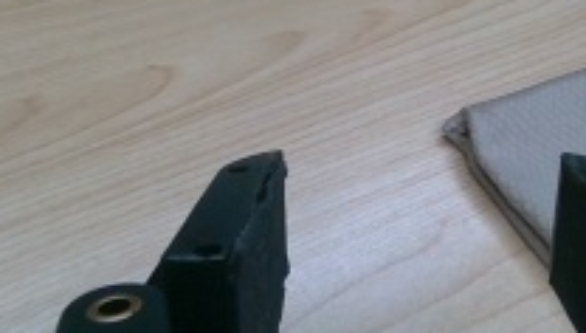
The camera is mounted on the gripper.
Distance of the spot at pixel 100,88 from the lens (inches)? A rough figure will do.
8in
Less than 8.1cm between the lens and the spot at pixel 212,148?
no
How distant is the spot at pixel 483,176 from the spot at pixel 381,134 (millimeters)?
36mm
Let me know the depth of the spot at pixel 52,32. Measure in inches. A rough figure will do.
8in
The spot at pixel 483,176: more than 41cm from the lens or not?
no
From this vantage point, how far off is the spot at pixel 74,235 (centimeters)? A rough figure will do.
17cm
